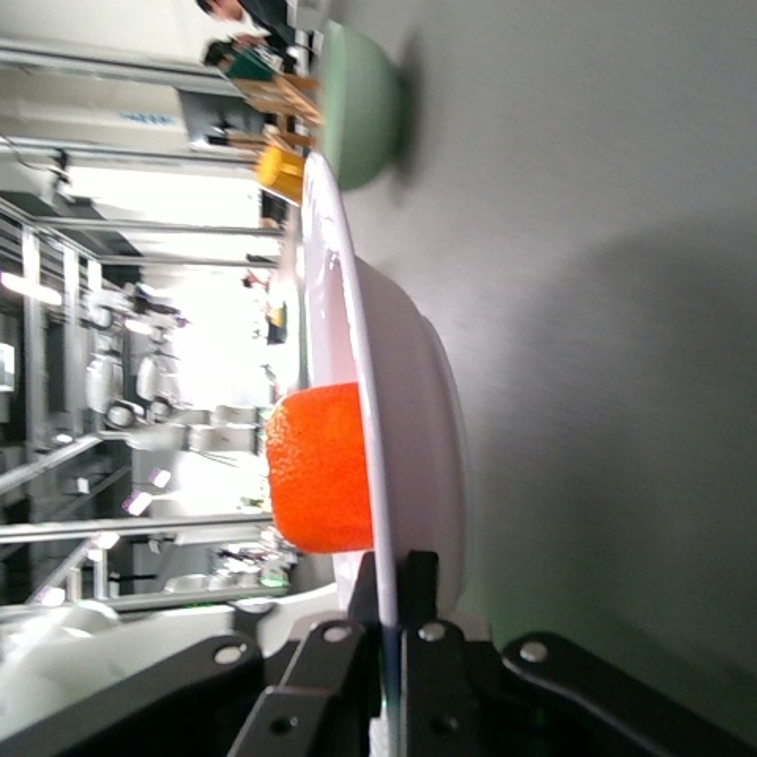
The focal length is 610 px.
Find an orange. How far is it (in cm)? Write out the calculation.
Position in the image: (316, 450)
Opposite edges: (310, 390), (324, 552)
Size in the image = sqrt((324 - 310)^2 + (552 - 390)^2) = 163 px
Physical size: about 5.3 cm
Depth = focal length * physical size / size in the image = 610 * 5.3 / 163 = 19.8 cm
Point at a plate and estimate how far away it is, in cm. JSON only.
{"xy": [371, 339], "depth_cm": 16.3}
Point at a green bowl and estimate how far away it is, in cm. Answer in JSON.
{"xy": [361, 90], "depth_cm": 45.3}
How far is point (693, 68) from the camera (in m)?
0.160
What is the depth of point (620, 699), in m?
0.096
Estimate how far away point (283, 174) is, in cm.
93.1
